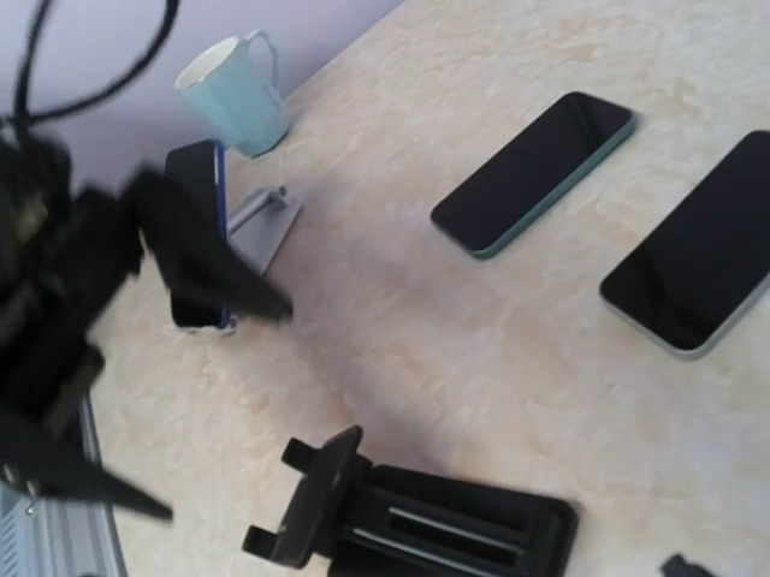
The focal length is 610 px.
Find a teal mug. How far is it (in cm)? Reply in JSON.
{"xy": [234, 96], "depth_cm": 58.4}
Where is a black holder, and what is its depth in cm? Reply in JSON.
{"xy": [383, 522], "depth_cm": 25.4}
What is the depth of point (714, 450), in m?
0.243
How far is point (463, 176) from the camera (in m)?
0.447
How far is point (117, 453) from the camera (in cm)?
45.6
